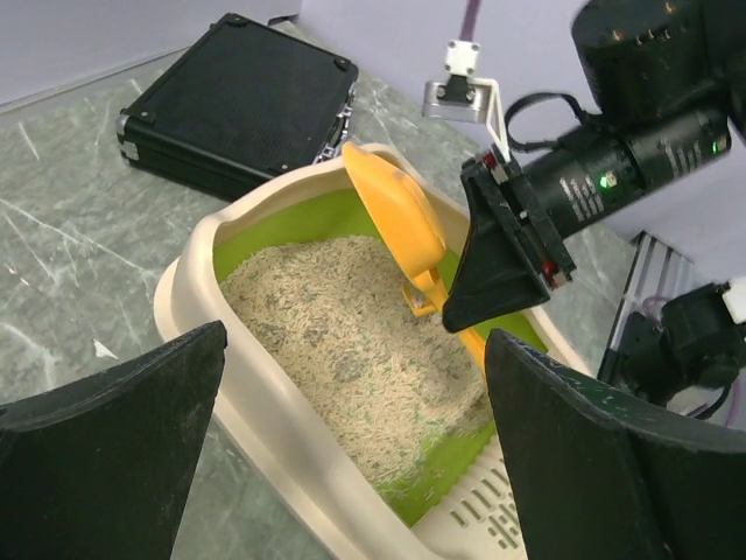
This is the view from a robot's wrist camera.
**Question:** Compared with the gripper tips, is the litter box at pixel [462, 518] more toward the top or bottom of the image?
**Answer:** Bottom.

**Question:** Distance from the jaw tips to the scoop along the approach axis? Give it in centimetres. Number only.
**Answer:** 13.7

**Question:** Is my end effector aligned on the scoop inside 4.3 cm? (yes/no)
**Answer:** No.

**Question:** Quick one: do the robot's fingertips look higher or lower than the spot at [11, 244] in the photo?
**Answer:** Lower.

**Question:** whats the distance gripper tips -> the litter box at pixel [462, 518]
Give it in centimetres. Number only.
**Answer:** 23.3

